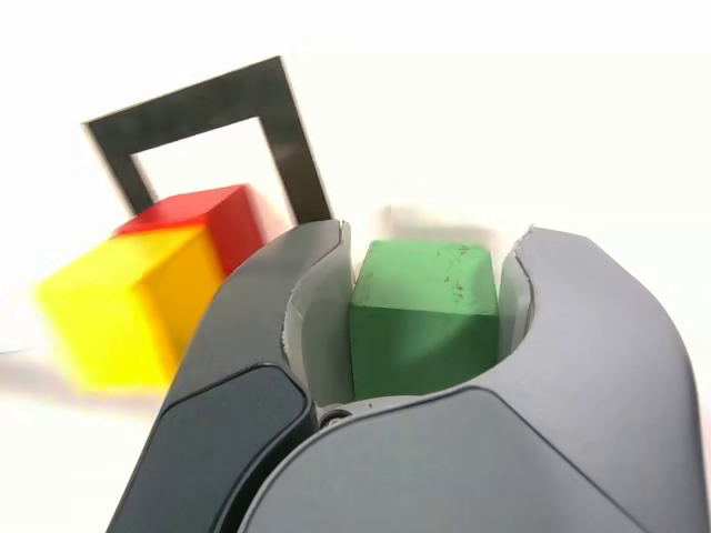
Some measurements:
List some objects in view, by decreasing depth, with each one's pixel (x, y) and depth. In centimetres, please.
red cube: [229, 214], 17.1 cm
black square frame: [261, 90], 16.8 cm
yellow cube: [124, 314], 12.7 cm

